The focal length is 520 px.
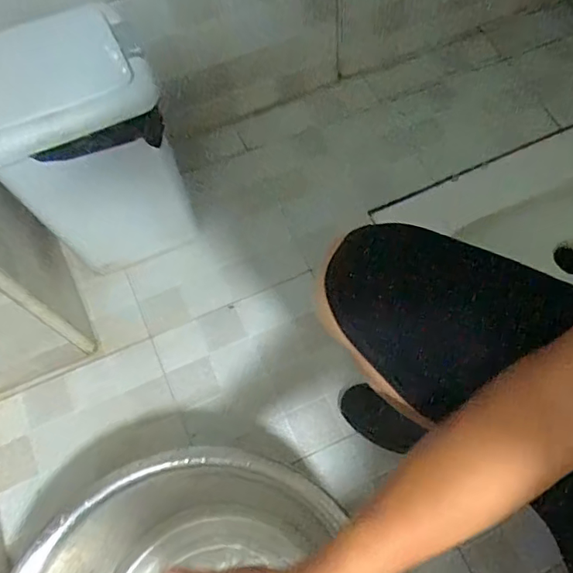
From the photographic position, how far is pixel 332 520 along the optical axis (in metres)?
0.625

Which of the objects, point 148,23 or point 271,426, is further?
point 148,23

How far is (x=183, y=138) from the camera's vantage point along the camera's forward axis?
995mm

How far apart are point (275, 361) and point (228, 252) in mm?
249

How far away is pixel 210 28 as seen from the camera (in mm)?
960

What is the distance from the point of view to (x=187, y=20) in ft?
3.142

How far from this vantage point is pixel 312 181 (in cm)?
108.0

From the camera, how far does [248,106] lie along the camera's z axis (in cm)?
111.5

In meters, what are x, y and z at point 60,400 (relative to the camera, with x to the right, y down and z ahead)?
(-0.368, 0.192, 0.887)

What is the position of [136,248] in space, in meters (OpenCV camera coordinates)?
(-0.260, -0.063, 0.964)

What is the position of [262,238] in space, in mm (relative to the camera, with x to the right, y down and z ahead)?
(-45, -90, 1059)

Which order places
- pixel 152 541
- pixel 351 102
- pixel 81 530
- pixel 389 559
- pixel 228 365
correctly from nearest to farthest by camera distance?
pixel 389 559 → pixel 81 530 → pixel 152 541 → pixel 228 365 → pixel 351 102

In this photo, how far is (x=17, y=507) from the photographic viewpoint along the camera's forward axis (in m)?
0.800

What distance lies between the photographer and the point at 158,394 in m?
0.886

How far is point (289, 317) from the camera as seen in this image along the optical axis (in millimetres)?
920

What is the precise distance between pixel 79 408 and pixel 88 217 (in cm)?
30.9

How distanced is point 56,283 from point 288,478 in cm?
51.9

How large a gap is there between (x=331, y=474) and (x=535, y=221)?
2.263ft

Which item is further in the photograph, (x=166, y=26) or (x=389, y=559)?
(x=166, y=26)

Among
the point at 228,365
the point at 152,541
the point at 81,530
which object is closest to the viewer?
the point at 81,530

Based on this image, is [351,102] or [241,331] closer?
[241,331]

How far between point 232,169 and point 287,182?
0.358 ft

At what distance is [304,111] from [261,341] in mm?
474
